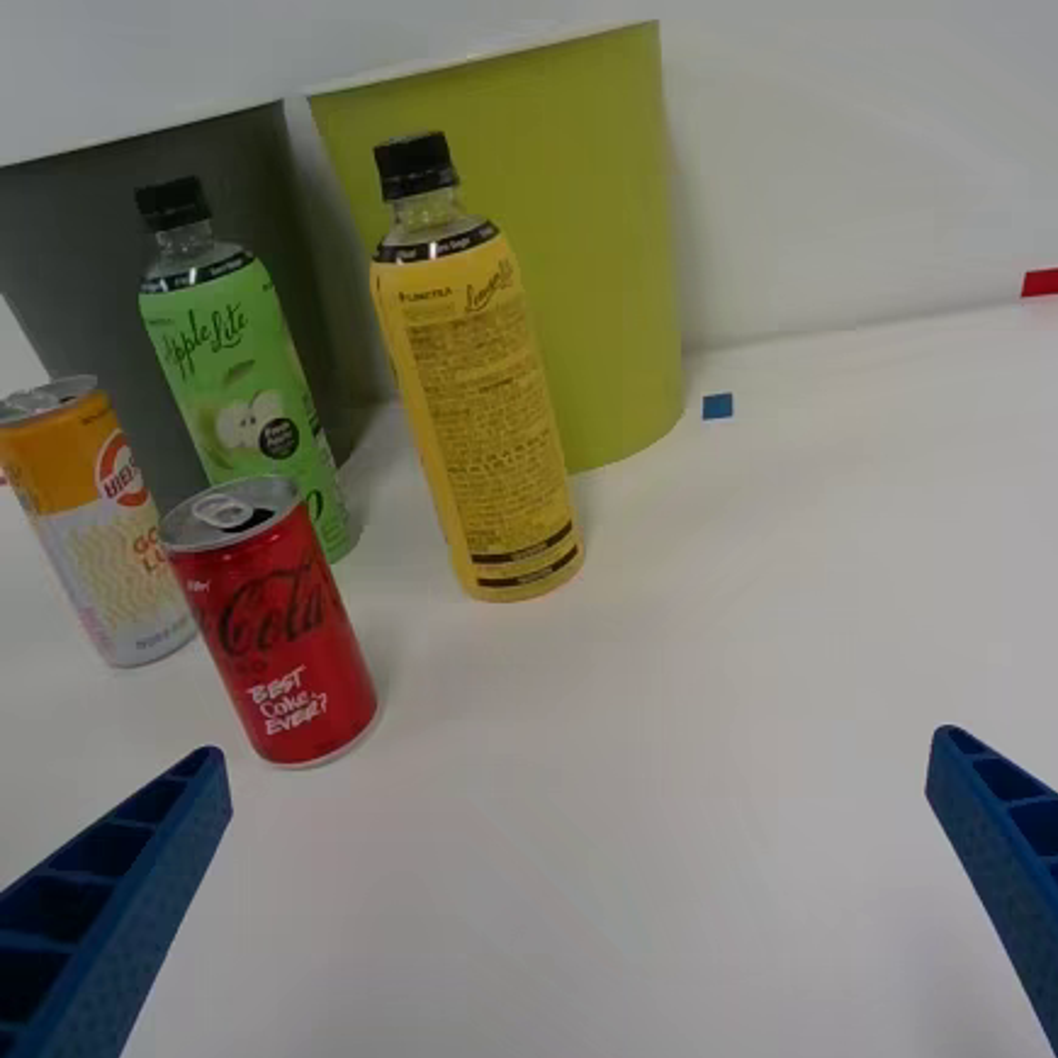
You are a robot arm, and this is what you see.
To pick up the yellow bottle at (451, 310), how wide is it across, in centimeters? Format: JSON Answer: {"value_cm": 5.9}
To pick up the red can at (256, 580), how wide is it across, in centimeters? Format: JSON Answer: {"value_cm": 4.9}
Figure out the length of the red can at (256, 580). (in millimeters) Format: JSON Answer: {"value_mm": 112}
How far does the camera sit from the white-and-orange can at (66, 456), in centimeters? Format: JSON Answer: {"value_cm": 41.4}
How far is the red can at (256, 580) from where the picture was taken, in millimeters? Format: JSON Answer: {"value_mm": 336}
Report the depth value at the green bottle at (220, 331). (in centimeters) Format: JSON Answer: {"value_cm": 45.0}
